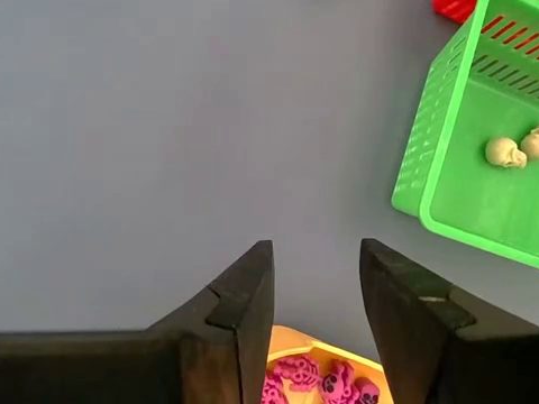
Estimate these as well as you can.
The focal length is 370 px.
Is the yellow tray at (x=291, y=342) located up or down from the green basket at (x=531, y=66), as seen in the picture?
Answer: down
To reach the yellow tray at (x=291, y=342), does the green basket at (x=531, y=66) need to go left or right, judging by the image?
Answer: left
In the direction the gripper is pointing, would moving 50 mm take the fingertips beyond the green basket at (x=531, y=66)? Reply YES or NO.
Answer: NO
Would a 64 mm advance of the gripper push its fingertips past the spot where they're even with the yellow tray at (x=291, y=342)? Reply YES or NO.
Answer: YES
